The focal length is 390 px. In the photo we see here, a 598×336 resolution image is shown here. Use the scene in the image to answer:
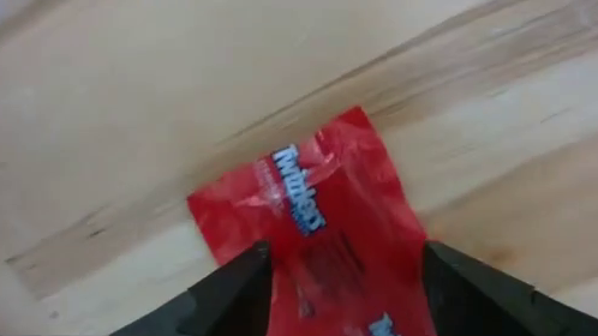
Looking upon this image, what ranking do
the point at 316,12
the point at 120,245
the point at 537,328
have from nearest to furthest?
the point at 537,328
the point at 316,12
the point at 120,245

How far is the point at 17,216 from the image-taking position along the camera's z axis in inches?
5.02

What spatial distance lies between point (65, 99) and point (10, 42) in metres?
0.021

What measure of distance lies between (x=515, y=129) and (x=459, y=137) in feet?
0.051

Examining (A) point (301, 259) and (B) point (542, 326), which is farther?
(A) point (301, 259)

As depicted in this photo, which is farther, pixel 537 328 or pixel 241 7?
pixel 241 7

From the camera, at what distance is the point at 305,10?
0.105 m

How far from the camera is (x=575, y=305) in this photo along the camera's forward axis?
0.118 meters

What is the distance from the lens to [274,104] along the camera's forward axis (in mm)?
112

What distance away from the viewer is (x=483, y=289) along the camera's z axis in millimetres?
73

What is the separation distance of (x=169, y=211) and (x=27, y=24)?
0.212ft

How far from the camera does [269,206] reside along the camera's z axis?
0.108 metres

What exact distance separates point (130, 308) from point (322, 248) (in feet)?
0.240

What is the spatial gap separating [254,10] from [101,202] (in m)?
0.075

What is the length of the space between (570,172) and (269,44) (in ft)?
0.304

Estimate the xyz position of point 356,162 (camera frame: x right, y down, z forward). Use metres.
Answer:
(0.015, -0.001, 0.104)

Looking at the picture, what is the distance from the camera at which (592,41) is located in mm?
100

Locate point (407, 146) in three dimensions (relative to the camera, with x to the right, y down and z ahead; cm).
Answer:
(3.1, -0.6, 11.1)

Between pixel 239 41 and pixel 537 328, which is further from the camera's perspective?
pixel 239 41

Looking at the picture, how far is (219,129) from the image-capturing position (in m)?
0.114

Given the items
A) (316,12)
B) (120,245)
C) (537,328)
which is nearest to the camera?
(537,328)

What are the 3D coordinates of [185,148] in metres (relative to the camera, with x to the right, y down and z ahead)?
(-0.033, -0.006, 0.117)

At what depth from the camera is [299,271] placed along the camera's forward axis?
11.2cm
